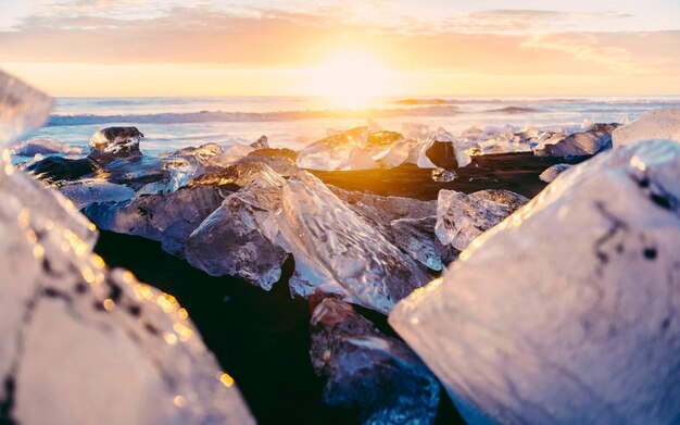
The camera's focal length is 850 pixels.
### Between the translucent ice chunk @ (344, 246) and the point at (639, 261), which is further from where the shot was taken?
The translucent ice chunk @ (344, 246).

### Estimate the distance between the camera and the point at (389, 291).
2.63 meters.

### The point at (261, 284) and the point at (628, 360): which one is nearer to the camera?
The point at (628, 360).

### If you stretched a string from the translucent ice chunk @ (344, 246) straight to the point at (261, 284), how long would it be?
0.38 meters.

### I'm wondering how far the point at (628, 360) is from the point at (639, 261).
0.25 meters.

